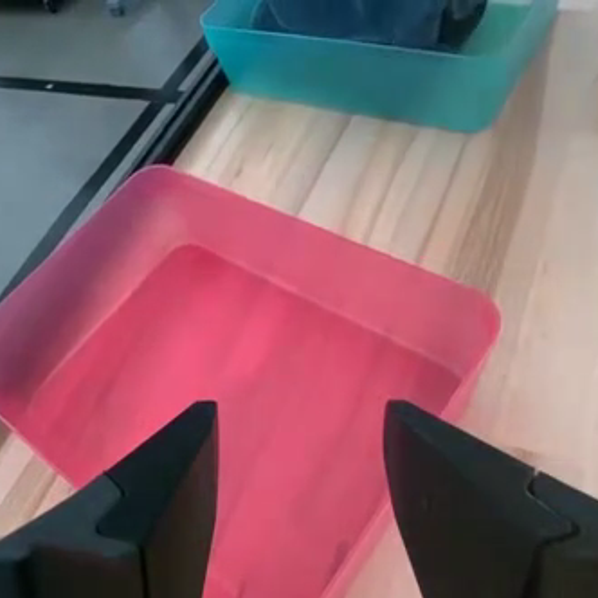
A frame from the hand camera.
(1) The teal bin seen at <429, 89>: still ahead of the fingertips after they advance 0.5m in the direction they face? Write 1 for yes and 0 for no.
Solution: 0
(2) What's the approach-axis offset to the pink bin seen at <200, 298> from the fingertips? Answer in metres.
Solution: 0.291
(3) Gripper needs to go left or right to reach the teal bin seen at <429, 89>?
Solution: right
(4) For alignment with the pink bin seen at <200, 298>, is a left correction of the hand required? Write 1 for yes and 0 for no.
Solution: 1
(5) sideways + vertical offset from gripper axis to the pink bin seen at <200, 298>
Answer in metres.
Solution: left: 0.046, down: 0.062
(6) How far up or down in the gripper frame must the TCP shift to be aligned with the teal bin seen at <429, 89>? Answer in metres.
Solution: up: 0.076
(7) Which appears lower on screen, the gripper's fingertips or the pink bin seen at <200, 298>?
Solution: the gripper's fingertips
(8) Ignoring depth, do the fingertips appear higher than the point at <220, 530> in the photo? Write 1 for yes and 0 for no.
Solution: 1
